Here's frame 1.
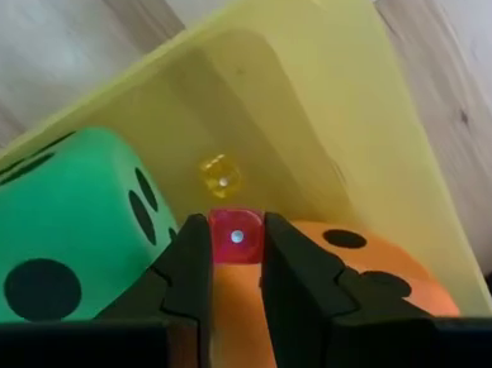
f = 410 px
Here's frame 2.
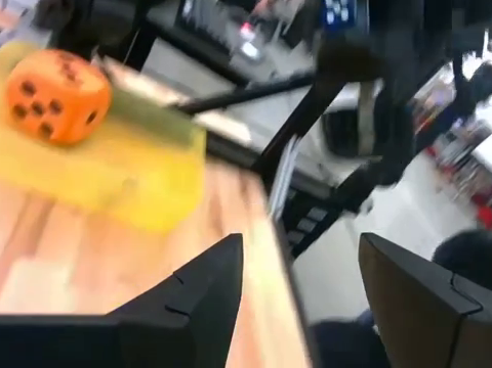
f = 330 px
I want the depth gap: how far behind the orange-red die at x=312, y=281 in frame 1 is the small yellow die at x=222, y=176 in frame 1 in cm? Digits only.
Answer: 10.5
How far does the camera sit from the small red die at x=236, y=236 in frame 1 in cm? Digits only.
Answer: 10.6
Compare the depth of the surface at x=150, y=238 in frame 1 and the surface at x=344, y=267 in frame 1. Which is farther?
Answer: surface at x=150, y=238 in frame 1
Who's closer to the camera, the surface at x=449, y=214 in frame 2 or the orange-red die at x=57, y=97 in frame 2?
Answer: orange-red die at x=57, y=97 in frame 2
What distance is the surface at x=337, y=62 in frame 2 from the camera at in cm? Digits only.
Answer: 19.8
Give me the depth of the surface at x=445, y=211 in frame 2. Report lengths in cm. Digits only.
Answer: 422.0
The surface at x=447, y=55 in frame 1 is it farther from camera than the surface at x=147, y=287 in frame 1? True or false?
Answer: True.
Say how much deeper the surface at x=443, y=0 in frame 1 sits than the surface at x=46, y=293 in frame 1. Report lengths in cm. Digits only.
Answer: 7.8
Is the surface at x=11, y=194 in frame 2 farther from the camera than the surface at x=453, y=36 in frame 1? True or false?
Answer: True.
